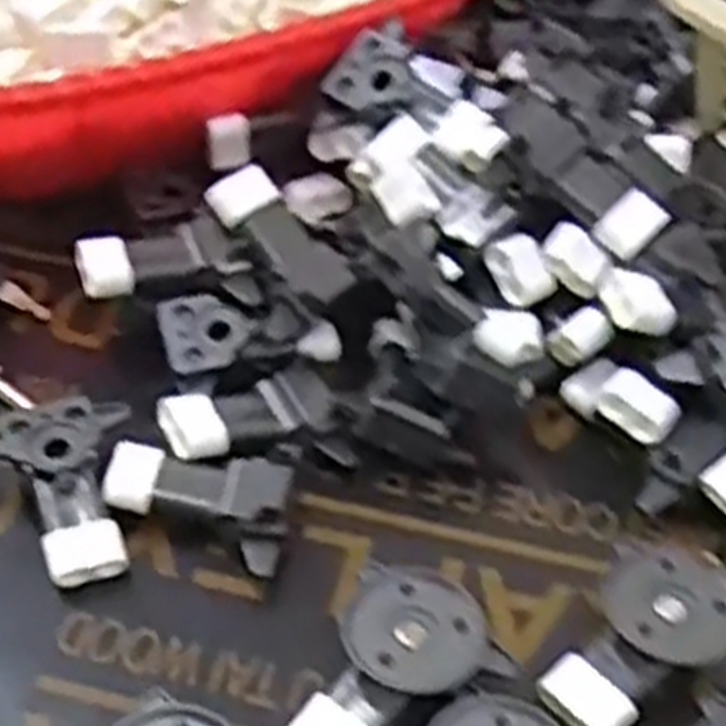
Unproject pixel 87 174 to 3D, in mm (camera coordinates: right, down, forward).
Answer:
(-121, -83, 542)

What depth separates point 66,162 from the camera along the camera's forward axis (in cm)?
52.7

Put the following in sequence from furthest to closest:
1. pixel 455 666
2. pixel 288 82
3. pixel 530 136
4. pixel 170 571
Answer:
1. pixel 288 82
2. pixel 530 136
3. pixel 170 571
4. pixel 455 666

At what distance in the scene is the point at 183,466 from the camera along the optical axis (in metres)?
0.44

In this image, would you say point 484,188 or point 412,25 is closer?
point 484,188

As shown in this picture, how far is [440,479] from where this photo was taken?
18.38 inches

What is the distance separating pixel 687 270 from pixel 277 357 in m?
0.15

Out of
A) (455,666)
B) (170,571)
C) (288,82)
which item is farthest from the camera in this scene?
(288,82)

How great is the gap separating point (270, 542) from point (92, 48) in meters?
0.23

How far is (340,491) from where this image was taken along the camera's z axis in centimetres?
45.4

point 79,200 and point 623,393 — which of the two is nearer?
point 623,393

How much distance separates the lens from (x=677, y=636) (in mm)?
398

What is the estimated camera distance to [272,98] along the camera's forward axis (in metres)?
0.55

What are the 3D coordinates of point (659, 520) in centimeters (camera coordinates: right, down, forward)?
(10.4, 5.6, 45.4)

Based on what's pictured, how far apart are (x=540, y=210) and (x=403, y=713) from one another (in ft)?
0.68

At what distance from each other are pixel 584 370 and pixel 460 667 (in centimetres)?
14.8

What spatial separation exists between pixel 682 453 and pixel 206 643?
0.18 meters

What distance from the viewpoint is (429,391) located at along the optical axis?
44.6cm

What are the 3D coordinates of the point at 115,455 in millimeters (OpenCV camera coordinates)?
(-87, 33, 434)

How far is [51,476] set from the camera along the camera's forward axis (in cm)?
42.2

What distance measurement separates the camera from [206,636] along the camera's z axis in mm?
406

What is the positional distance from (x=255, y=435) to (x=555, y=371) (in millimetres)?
125

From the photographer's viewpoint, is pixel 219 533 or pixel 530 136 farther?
pixel 530 136
